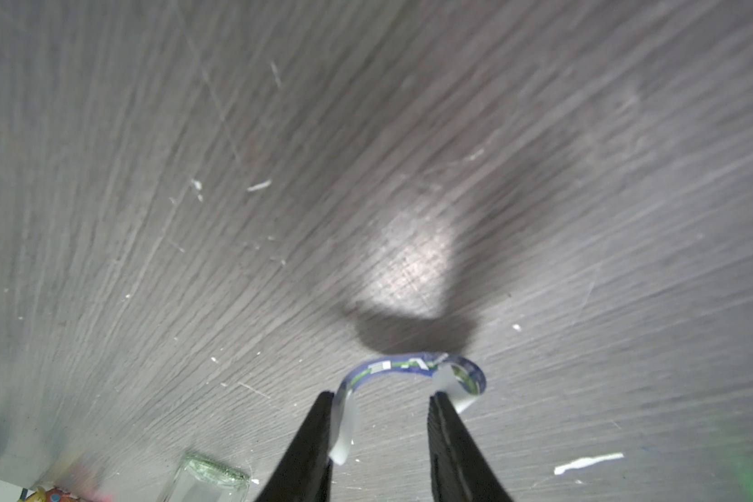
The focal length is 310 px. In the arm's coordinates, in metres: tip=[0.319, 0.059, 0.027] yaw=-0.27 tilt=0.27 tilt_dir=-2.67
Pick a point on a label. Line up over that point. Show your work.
Label: pixel (406, 364)
Going straight down, the gripper lands at: (399, 368)
Offset right in the image ~ 0.002 m
Offset up in the image ~ 0.001 m
Image right, in the arm's axes = (cos(yaw), sin(yaw)) = (cos(-0.27), sin(-0.27)) = (0.964, -0.267)
Image up, in the arm's axes = (-sin(yaw), cos(yaw)) = (0.267, 0.964)
Move = offset right * image right + offset up * image up = 0.002 * (0.964, -0.267) + 0.001 * (0.267, 0.964) = (0.002, 0.000) m
Goal = tip + move = (0.319, 0.059) + (0.002, 0.000) = (0.321, 0.059) m
Distance to move = sqrt(0.002**2 + 0.000**2) = 0.002 m
Already lined up (within 0.02 m)? 0.002 < 0.02, so yes
